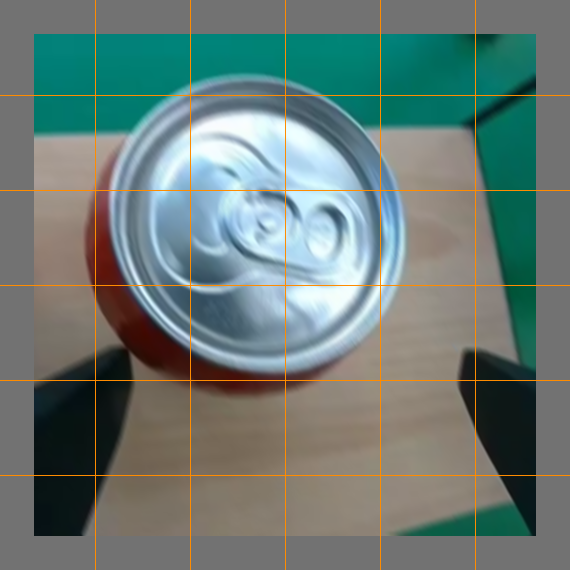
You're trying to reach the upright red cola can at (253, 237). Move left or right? That's left.
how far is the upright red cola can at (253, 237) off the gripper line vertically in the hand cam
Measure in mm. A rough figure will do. Jog 37 mm up.
